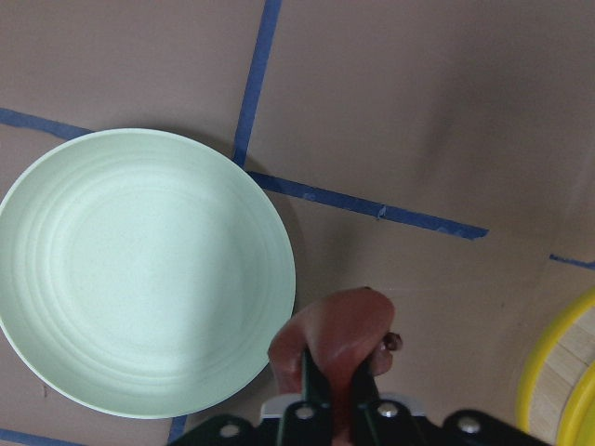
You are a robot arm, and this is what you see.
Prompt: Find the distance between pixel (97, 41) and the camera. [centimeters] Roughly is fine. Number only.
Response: 28

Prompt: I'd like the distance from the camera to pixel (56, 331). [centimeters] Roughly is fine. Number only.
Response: 30

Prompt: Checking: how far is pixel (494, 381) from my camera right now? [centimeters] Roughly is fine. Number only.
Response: 34

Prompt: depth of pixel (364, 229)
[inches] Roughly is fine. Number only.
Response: 12

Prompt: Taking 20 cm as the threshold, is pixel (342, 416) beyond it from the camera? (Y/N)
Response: N

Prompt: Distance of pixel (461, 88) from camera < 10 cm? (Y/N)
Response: N

